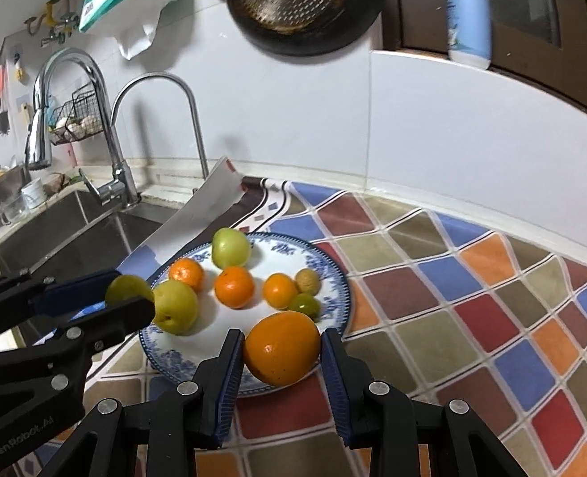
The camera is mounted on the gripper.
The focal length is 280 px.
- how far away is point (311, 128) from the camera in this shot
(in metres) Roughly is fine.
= 0.39
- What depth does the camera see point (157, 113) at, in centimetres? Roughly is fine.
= 50
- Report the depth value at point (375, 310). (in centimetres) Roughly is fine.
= 26
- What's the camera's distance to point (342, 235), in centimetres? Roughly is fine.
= 38
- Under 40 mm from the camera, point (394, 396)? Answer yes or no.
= no
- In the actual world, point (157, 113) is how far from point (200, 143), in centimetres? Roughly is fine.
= 24
